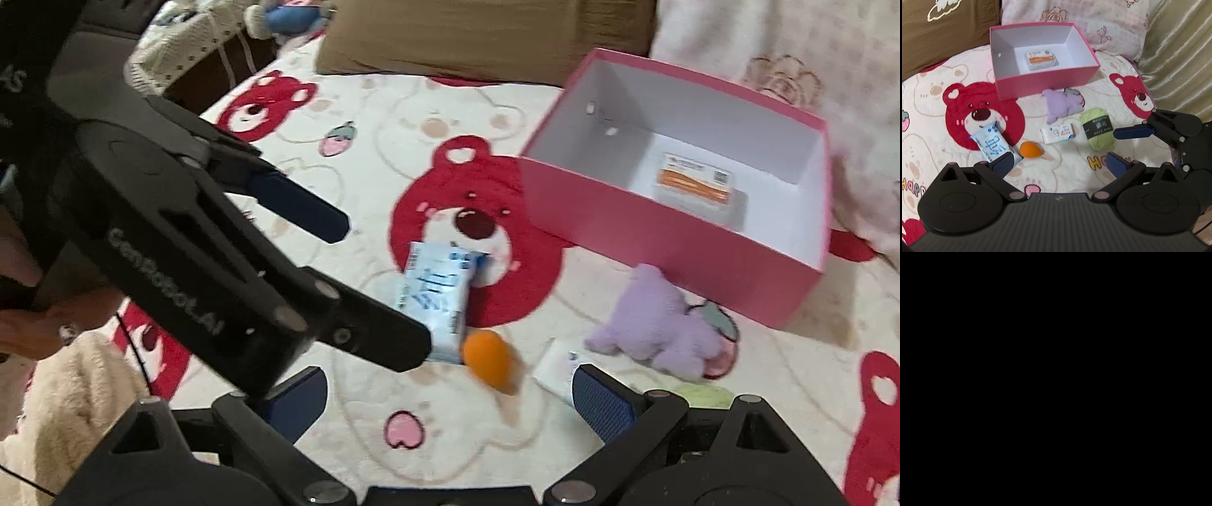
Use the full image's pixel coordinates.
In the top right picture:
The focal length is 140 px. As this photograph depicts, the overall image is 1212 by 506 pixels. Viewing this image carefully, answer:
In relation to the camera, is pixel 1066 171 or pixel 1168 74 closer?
pixel 1066 171

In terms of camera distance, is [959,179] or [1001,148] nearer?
[959,179]

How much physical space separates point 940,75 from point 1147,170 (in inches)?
21.70

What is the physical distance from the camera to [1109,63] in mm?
544

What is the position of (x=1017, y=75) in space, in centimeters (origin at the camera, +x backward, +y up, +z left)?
(-29.5, 9.5, 8.8)

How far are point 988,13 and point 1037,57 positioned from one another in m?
0.241

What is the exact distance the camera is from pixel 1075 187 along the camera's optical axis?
336mm

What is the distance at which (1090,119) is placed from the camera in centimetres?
36.2

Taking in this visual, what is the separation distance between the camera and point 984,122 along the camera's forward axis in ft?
1.121

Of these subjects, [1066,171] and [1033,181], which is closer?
[1033,181]

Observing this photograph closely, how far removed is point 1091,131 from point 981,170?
0.312 metres

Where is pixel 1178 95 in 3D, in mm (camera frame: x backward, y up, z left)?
(-607, 139, -685)

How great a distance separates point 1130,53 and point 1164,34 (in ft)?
1.284

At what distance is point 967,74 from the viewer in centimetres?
37.3

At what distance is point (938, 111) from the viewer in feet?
1.025

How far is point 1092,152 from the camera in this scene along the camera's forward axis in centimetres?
38.7

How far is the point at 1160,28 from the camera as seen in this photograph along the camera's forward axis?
59.7 cm
